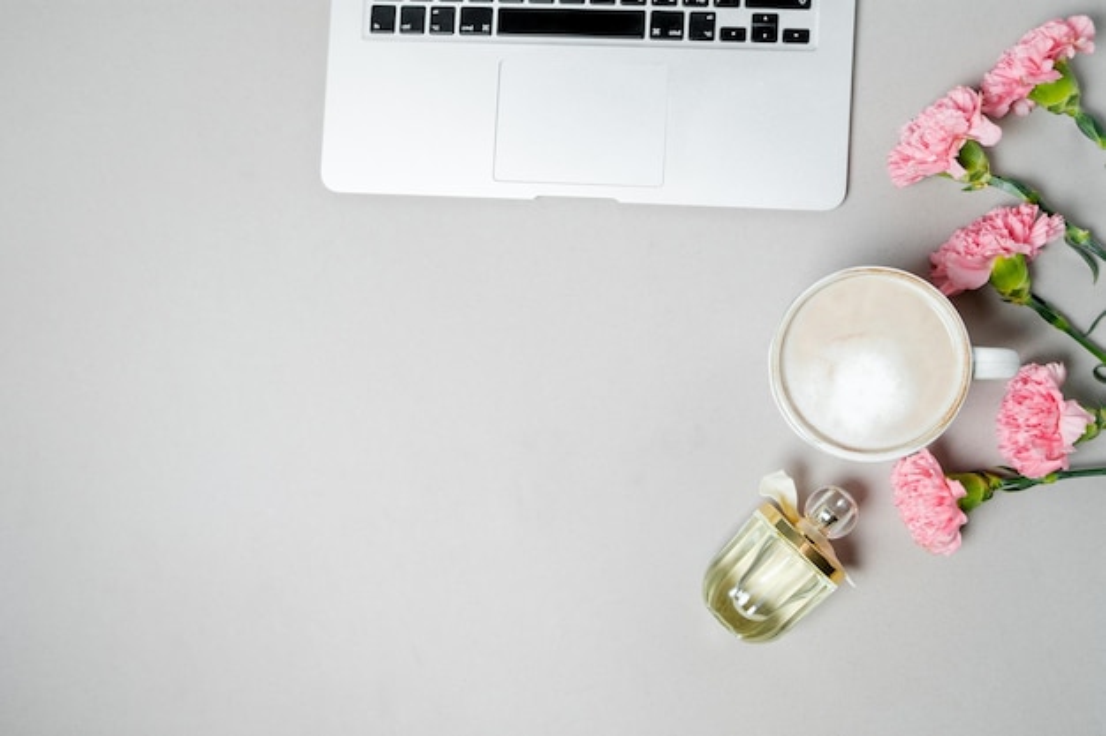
<question>How long is the perfume bottle at (780, 562) in actual size? A rough figure will do.</question>
<answer>10 cm</answer>
<question>Does the white ceramic mug at (875, 364) stretch wider than 5.6 cm?</question>
<answer>yep</answer>
<question>For this image, determine the depth of the white ceramic mug at (875, 364). A rough figure will do.</question>
<answer>72 cm</answer>
<question>The pink carnation flower at (992, 246) — real length? A rough figure will do.</question>
<answer>8 cm</answer>
<question>Along the viewing direction, how far away is the perfume bottle at (780, 562)? A rough figure will do.</question>
<answer>75 cm</answer>
<question>What's the distance from my viewpoint to the pink carnation flower at (992, 246)? A rough figure will do.</question>
<answer>74 cm</answer>
<question>What width must the gripper clear to close on the perfume bottle at (780, 562)? A rough figure will do.</question>
<answer>6 cm</answer>
